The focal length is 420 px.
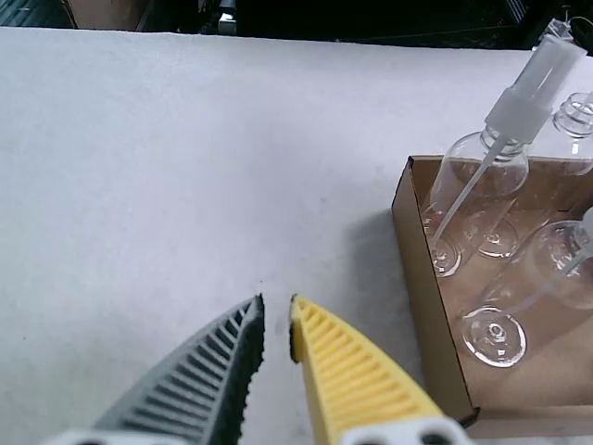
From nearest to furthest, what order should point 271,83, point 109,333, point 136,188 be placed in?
point 109,333 < point 136,188 < point 271,83

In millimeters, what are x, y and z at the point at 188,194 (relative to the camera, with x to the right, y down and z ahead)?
(-79, -22, 310)

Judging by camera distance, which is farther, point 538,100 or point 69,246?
point 69,246

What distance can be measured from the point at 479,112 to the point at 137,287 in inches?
12.67

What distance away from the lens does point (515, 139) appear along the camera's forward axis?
0.197 m

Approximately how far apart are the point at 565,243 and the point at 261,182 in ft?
0.664

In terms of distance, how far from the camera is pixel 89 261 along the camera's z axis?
0.272 metres

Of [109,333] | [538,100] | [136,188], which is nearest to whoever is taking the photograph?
[538,100]

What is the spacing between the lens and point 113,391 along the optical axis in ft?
0.745

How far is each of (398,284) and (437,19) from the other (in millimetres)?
491

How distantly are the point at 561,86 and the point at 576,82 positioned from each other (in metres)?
0.290

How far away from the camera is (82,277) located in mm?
266

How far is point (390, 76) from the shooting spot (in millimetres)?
403

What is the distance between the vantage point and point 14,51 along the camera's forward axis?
0.400 metres

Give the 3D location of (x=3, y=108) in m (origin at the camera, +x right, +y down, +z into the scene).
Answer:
(-0.246, -0.097, 0.352)

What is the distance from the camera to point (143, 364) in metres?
0.236

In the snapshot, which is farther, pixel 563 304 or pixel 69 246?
pixel 69 246

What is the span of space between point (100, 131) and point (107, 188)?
65 mm

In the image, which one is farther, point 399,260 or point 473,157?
point 399,260

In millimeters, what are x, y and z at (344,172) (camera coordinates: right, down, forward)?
(39, -40, 331)

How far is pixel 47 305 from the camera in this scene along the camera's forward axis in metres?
0.253

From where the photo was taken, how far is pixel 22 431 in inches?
8.34

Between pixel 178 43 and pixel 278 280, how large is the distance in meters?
0.283
